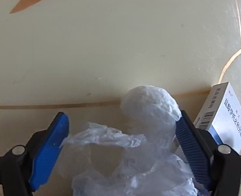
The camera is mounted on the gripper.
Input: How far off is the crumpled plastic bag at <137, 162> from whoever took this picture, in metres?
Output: Roughly 0.120 m.
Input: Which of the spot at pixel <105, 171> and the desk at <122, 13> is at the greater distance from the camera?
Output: The spot at pixel <105, 171>.
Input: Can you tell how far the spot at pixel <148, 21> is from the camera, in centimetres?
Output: Roughly 14.0 cm.
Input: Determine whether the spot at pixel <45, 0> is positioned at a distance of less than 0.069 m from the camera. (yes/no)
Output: No.
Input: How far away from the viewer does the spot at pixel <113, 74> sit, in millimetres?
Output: Roughly 143 mm.
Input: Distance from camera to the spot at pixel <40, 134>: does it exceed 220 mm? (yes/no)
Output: No.
